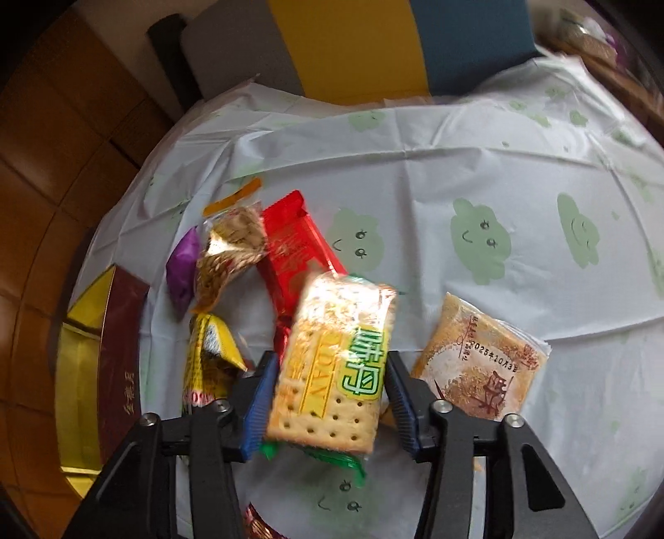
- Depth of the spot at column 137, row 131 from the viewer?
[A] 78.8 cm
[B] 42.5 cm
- A
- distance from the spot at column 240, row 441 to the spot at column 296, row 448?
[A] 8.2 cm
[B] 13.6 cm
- A
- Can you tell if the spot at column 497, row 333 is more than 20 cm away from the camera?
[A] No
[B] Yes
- A
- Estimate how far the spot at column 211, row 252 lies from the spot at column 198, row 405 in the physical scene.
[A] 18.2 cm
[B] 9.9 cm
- B
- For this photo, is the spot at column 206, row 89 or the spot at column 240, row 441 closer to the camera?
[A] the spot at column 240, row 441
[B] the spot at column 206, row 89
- A
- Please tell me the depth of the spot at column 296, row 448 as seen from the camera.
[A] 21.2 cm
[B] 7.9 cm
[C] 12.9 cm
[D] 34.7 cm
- C
